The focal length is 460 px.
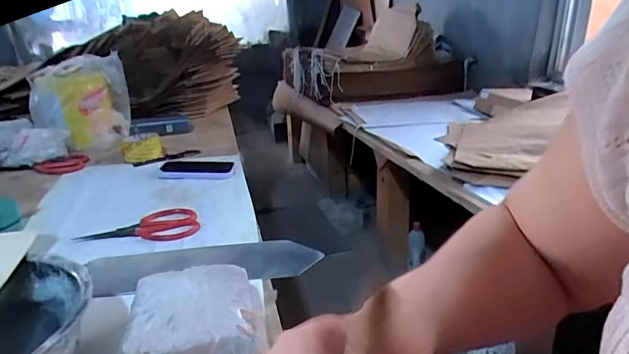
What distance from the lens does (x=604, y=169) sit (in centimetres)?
23.3

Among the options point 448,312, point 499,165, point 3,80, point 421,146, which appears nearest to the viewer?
point 448,312

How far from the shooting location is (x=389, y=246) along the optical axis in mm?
1747

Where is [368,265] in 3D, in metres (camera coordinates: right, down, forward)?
(0.208, 0.341, 1.752)

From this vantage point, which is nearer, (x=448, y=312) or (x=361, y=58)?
(x=448, y=312)

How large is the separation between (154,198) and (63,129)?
46.0cm

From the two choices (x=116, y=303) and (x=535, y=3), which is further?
(x=535, y=3)

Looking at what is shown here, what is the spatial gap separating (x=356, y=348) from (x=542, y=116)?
142.5 cm

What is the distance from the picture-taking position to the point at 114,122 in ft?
3.95

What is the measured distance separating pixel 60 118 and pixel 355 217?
4.407 ft

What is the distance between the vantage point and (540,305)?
323mm

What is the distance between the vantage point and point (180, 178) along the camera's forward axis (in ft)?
3.08

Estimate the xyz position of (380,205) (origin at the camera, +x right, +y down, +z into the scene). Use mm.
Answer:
(251, 107, 1729)

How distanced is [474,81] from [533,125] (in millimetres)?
801

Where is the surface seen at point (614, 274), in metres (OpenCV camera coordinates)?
(0.221, 0.072, 0.336)

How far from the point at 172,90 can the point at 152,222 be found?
754 millimetres

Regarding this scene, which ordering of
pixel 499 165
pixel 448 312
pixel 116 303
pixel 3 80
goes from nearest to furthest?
pixel 448 312, pixel 116 303, pixel 499 165, pixel 3 80

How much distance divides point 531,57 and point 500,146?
2.466 feet

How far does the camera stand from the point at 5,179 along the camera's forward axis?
101.2 centimetres

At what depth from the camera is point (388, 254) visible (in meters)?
1.76

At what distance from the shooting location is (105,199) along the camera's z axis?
838mm

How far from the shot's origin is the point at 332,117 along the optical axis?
2.18 metres

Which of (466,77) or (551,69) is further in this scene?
(466,77)
